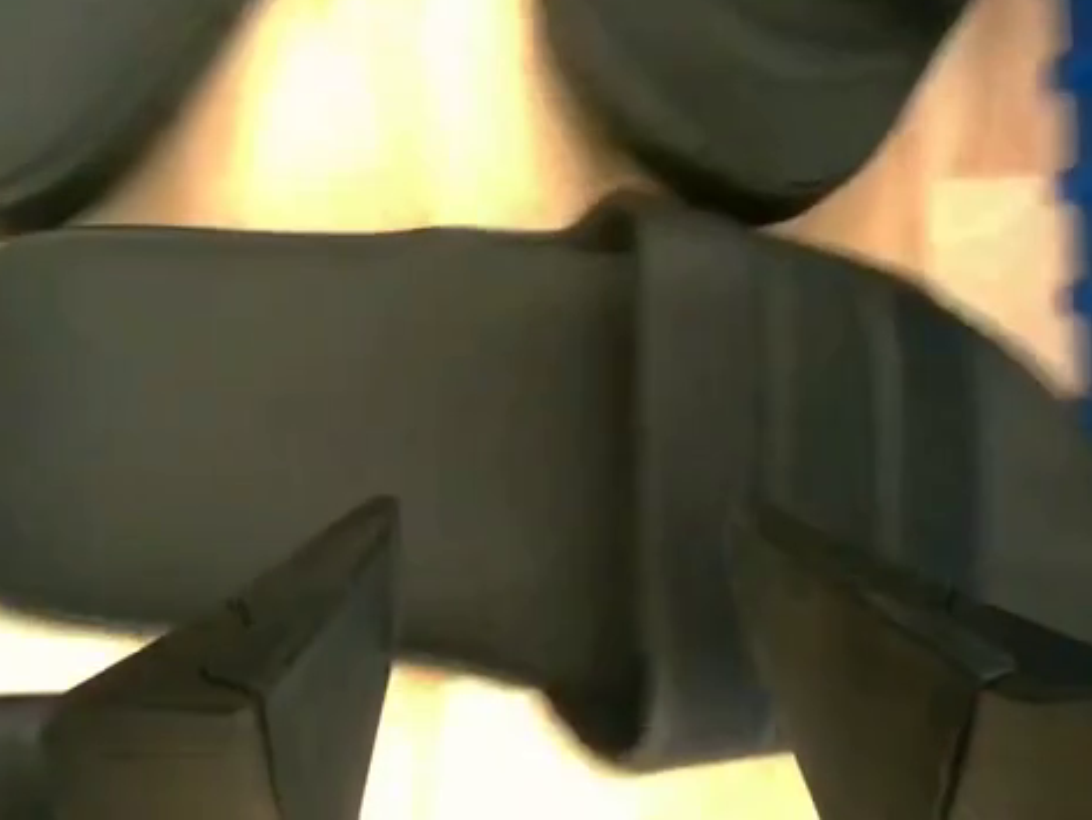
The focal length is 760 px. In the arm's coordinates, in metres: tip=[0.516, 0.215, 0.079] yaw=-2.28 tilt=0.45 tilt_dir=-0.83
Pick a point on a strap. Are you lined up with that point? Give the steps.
Strap: pixel (704, 425)
Spot straight below the gripper: (549, 506)
Offset right in the picture: about 0.030 m
Offset up in the picture: about 0.016 m
Picture right, in the arm's axes = (cos(yaw), sin(yaw)) = (cos(-2.28), sin(-2.28)) = (-0.651, -0.759)
Picture up, in the arm's axes = (-sin(yaw), cos(yaw)) = (0.759, -0.651)
Move = offset right * picture right + offset up * picture up = 0.030 * (-0.651, -0.759) + 0.016 * (0.759, -0.651) = (-0.007, -0.033) m
New position = tip + move = (0.516, 0.215) + (-0.007, -0.033) = (0.509, 0.182) m
Distance to move = sqrt((-0.007)^2 + (-0.033)^2) = 0.034 m
Lined up (within 0.02 m)? 0.034 >= 0.02, so no
